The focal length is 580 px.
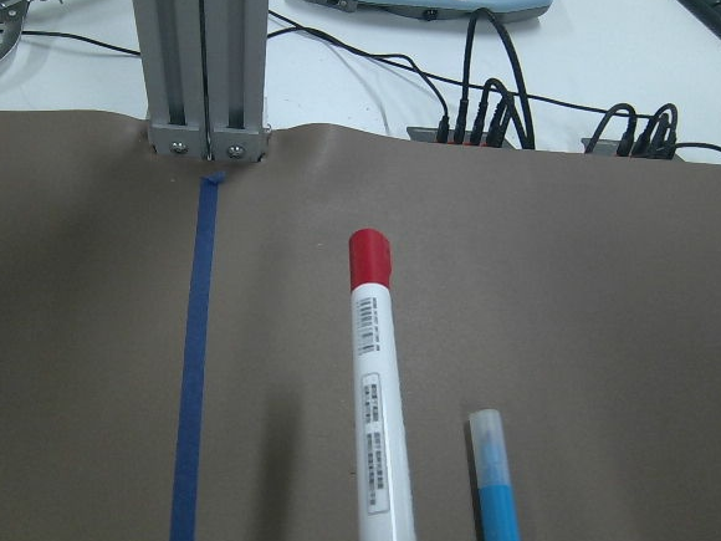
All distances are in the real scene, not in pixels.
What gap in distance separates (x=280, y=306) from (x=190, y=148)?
112 millimetres

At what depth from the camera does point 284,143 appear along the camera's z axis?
0.364m

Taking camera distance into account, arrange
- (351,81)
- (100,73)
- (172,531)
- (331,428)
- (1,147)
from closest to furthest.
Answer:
(172,531), (331,428), (1,147), (100,73), (351,81)

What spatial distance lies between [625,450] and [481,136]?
0.301 m

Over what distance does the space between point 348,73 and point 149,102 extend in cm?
30.9

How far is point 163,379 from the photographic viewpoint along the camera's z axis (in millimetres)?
274

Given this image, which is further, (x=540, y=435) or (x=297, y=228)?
(x=297, y=228)

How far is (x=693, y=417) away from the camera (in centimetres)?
31.6

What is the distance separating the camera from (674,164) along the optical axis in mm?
430

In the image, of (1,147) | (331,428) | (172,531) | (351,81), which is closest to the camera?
(172,531)

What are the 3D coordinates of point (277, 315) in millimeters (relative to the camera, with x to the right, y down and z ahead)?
(-44, 24, 304)

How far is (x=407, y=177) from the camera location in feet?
1.226

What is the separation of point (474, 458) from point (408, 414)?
0.123 feet

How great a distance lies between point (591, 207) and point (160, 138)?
10.93 inches

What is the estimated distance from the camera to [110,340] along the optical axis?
0.280m

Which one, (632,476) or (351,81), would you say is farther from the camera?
(351,81)

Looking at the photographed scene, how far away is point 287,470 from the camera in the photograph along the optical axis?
26.2 cm

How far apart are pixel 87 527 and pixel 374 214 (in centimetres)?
22.0

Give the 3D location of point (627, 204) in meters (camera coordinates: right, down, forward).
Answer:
(0.182, -0.045, 0.397)

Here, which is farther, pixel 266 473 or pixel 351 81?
pixel 351 81

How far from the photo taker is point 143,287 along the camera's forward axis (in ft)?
0.978

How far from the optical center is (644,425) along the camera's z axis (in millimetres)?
308

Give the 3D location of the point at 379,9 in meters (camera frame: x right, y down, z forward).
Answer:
(0.021, -0.292, 0.647)
